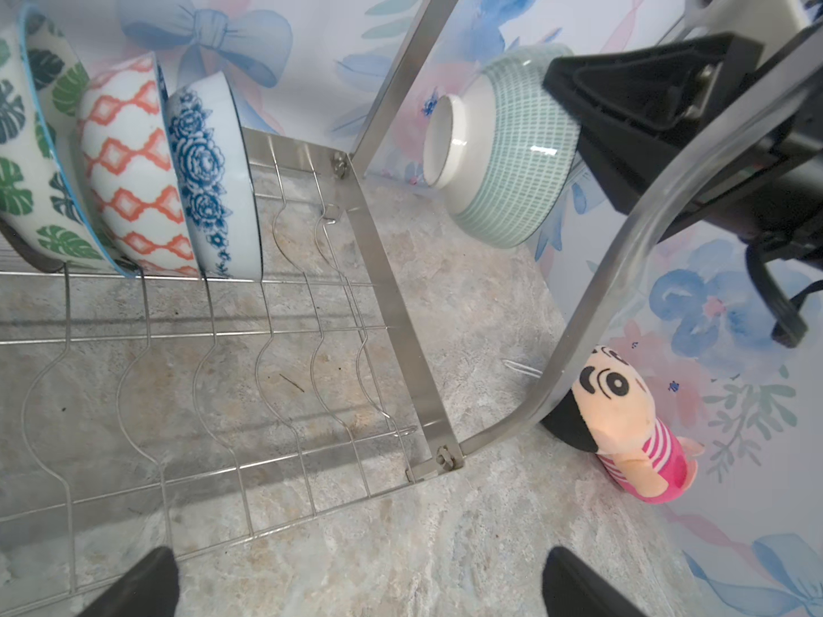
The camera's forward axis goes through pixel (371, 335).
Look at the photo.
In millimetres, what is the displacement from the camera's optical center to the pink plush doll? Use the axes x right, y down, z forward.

[222, 61, 350]

